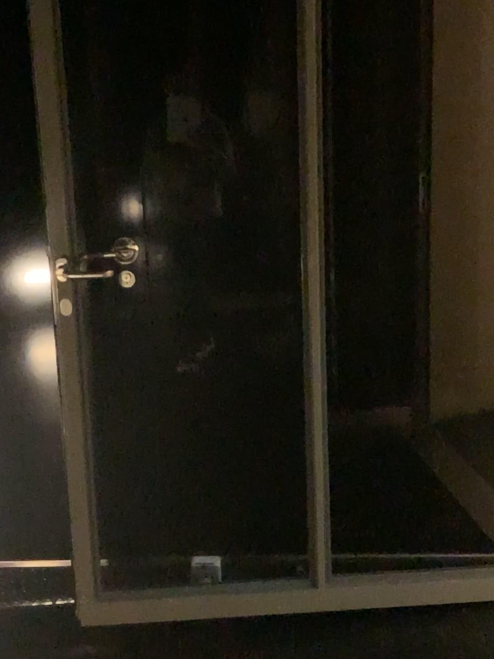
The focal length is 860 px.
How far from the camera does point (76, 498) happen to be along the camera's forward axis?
245 centimetres

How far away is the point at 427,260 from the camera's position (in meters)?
2.44

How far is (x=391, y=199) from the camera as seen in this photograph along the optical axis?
2.40 metres

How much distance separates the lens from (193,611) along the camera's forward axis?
2.55 metres

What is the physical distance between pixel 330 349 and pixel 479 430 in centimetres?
51

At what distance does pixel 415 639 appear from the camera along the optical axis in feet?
7.93

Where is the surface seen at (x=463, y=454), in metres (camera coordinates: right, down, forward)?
(0.64, 0.37, 2.60)

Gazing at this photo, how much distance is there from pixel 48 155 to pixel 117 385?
739 mm

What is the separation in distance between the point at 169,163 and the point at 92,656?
1.39 m

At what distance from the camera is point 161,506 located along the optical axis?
2.71 m

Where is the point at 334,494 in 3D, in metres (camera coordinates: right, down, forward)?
(0.26, 0.50, 2.66)

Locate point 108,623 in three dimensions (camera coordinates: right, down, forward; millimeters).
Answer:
(-399, 845, 2559)

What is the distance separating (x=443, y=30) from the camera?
89.5 inches

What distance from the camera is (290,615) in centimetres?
256

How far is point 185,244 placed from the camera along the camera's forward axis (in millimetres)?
2460

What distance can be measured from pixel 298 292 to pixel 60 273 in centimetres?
64
